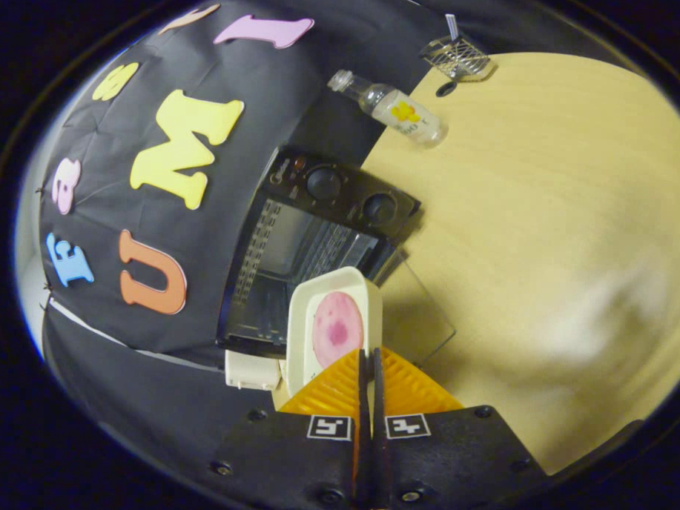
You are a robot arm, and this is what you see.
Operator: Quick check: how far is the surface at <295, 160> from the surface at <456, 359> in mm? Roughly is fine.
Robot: roughly 270 millimeters
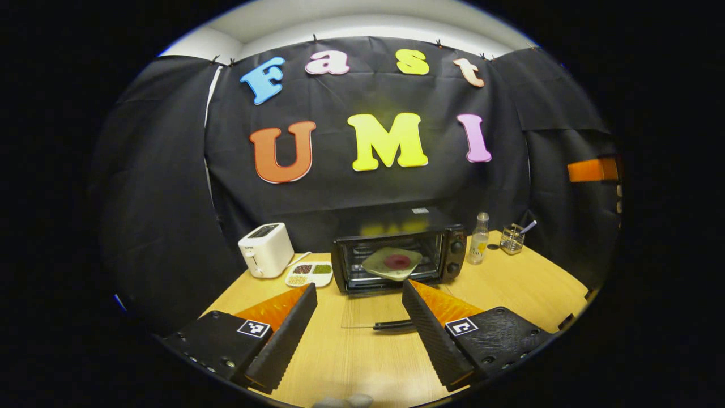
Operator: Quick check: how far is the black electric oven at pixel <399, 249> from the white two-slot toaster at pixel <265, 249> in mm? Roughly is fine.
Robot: roughly 384 millimeters
